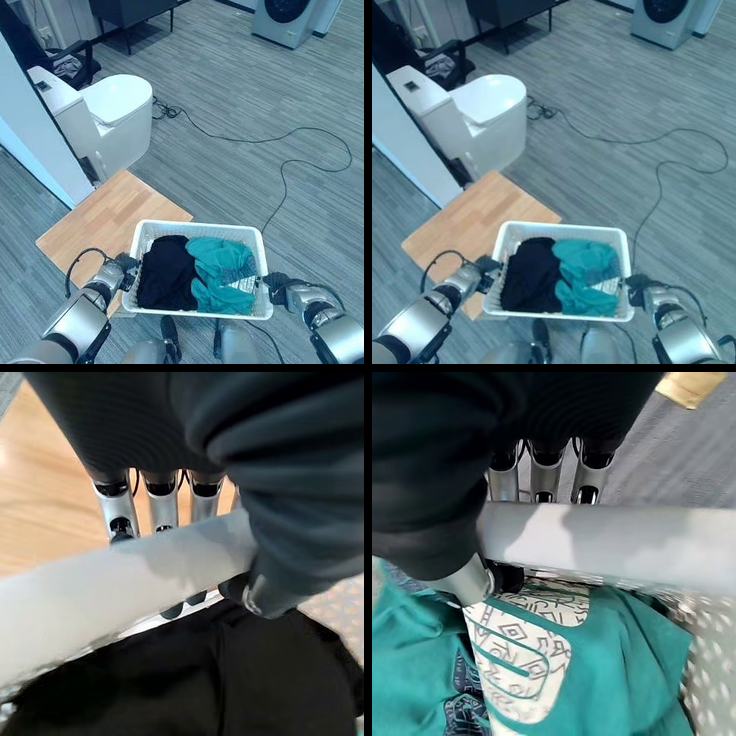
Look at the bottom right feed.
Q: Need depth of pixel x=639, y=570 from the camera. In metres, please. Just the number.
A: 0.083
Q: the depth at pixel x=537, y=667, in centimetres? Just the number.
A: 10.4
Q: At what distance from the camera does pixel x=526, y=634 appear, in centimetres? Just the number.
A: 10.3
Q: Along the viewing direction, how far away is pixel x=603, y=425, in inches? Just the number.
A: 3.1
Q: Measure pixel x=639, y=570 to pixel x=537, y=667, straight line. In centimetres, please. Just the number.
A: 6.1
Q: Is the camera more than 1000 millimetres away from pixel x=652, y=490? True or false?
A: False
